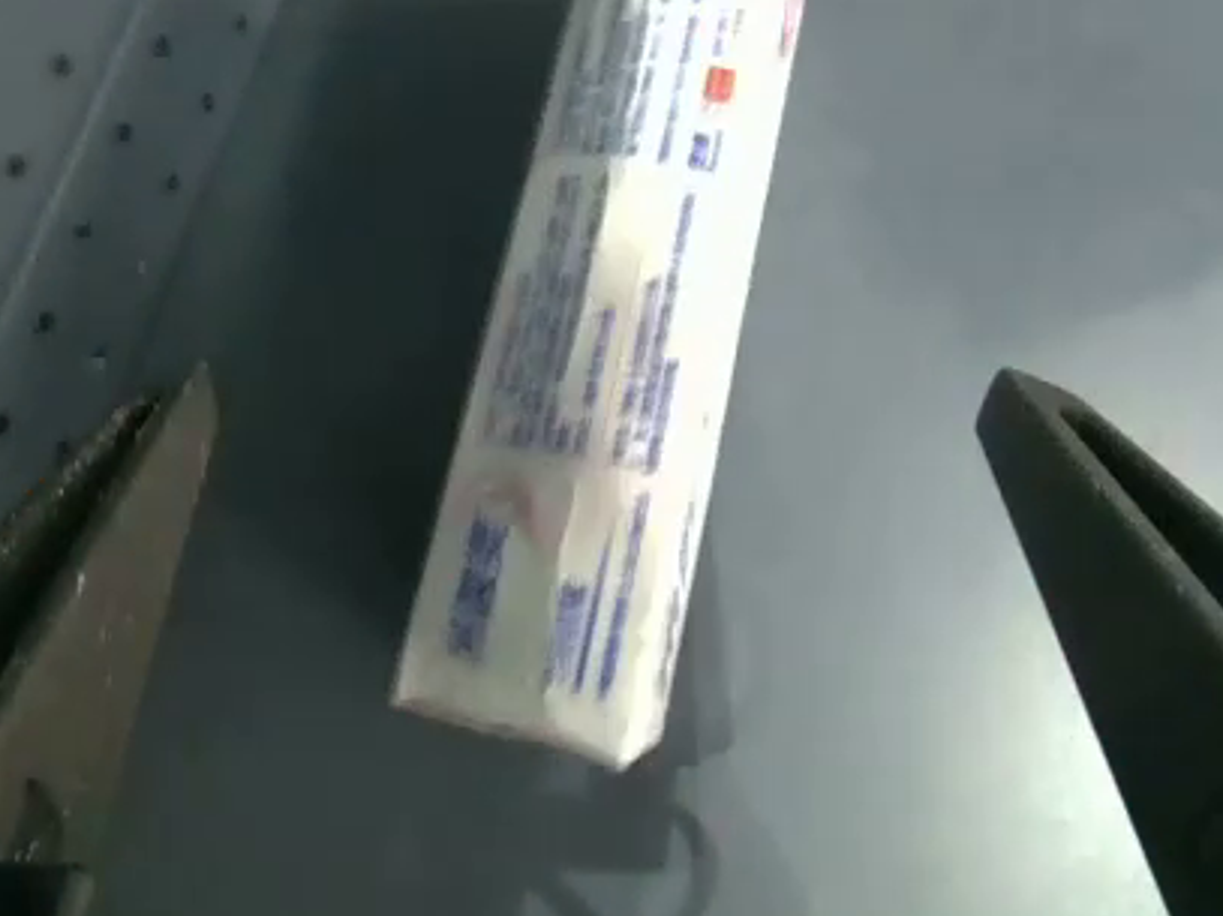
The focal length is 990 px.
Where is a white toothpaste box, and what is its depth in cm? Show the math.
Position in the image: (608, 352)
Opposite edges: (501, 282), (737, 341)
Size in the image = sqrt((737 - 501)**2 + (341 - 282)**2) = 243 px
True size ~ 4.1 cm
Depth = focal length * true size / size in the image = 990 * 4.1 / 243 = 16.7 cm
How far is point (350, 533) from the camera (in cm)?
22.1
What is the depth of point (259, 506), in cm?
22.2
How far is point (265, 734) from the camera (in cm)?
21.0
